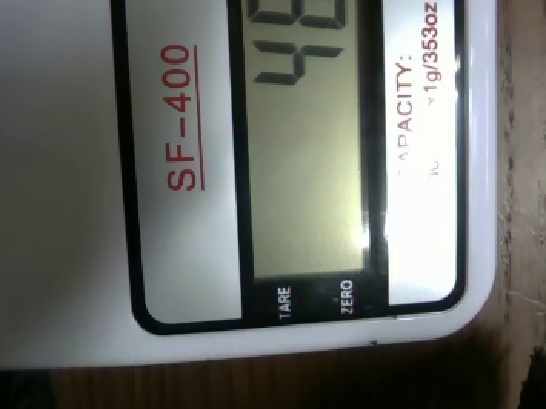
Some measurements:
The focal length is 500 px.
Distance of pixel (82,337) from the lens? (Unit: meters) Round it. around 0.08 meters
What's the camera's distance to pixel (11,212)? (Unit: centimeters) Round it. around 8 centimeters
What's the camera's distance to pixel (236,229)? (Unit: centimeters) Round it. around 9 centimeters
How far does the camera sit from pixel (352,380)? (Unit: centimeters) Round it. around 11 centimeters
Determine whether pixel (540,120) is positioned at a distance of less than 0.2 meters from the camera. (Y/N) Y
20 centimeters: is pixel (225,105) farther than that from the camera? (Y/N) N
